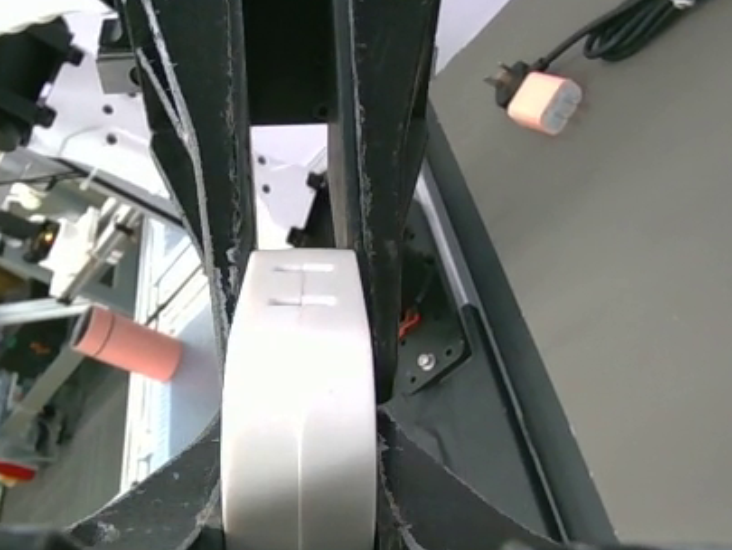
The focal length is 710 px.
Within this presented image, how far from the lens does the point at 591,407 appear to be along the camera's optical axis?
45.9cm

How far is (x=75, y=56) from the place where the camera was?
0.447 meters

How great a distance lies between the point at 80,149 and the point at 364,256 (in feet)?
1.360

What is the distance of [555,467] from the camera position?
0.468 m

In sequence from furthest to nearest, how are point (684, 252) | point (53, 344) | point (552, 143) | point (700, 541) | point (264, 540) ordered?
point (53, 344) > point (552, 143) > point (684, 252) > point (700, 541) > point (264, 540)

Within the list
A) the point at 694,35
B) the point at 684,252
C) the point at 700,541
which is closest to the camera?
the point at 700,541

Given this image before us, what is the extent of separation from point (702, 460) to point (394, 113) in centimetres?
35.5

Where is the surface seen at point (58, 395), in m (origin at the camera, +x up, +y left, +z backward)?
(-0.655, 1.673, -3.740)

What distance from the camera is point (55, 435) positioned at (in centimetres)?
359.8

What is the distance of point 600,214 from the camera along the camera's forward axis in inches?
20.41

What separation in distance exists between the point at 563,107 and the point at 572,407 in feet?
0.803

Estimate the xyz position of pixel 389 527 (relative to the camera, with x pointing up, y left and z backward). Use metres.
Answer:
(-0.028, -0.003, -0.077)

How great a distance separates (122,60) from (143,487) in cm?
11.0

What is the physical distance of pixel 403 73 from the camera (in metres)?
0.115

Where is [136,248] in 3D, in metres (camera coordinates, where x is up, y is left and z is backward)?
(0.053, 0.469, -1.424)

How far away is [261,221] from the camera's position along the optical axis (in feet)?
1.687

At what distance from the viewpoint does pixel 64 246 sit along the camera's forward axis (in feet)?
4.808

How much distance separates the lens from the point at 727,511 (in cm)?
37.3

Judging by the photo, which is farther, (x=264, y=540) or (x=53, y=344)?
(x=53, y=344)

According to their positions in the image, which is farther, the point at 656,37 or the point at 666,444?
the point at 656,37

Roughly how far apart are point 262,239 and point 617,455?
0.275 metres

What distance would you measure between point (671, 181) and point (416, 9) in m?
0.419
